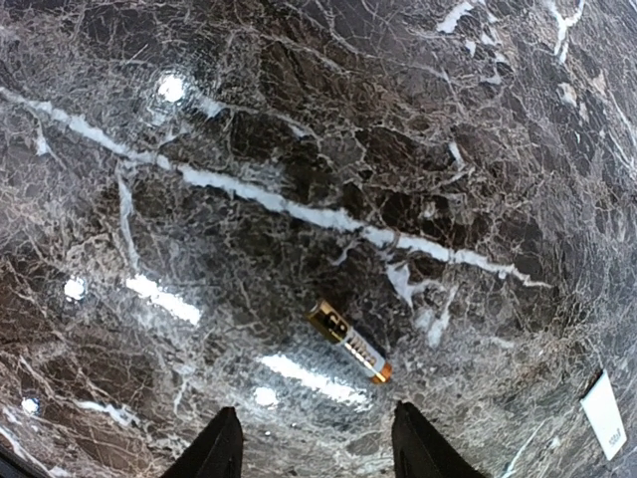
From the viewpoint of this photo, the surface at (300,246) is 12.2 centimeters away.
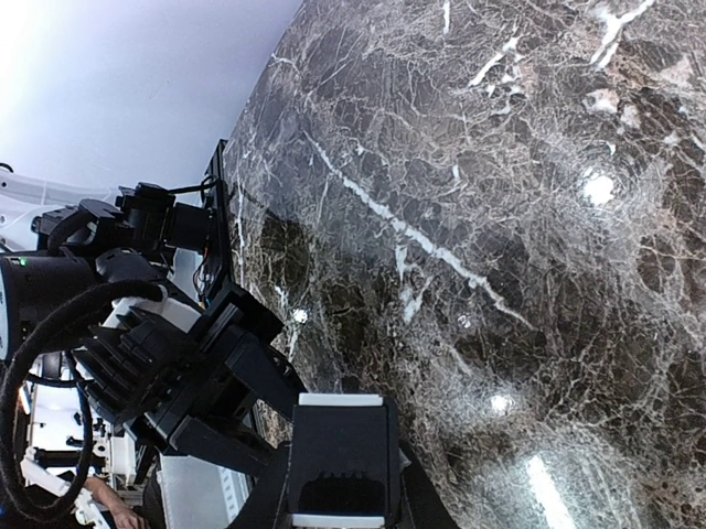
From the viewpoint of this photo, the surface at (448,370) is 16.5 centimeters away.
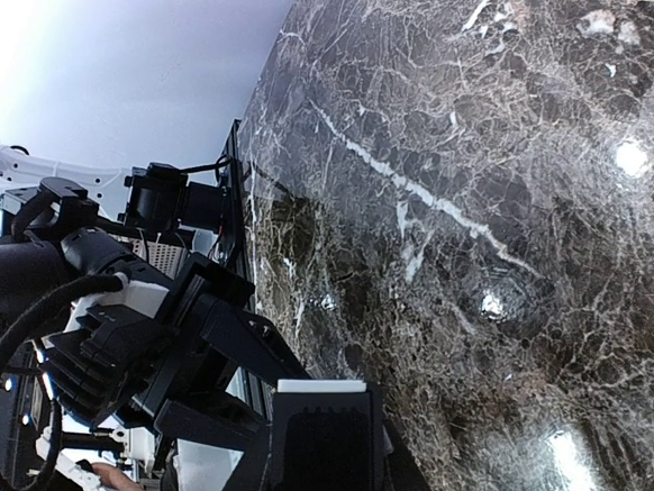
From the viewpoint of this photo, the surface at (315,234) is 28.3 centimeters away.
